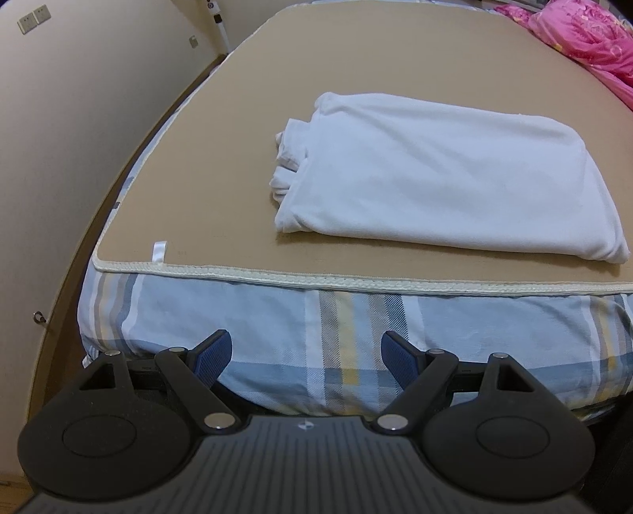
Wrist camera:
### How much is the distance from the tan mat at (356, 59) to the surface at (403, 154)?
38.2 centimetres.

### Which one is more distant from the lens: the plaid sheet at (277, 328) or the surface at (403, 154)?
The surface at (403, 154).

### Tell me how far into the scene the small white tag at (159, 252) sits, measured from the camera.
34.9 centimetres.

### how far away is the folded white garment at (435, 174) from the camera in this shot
31.2 centimetres.

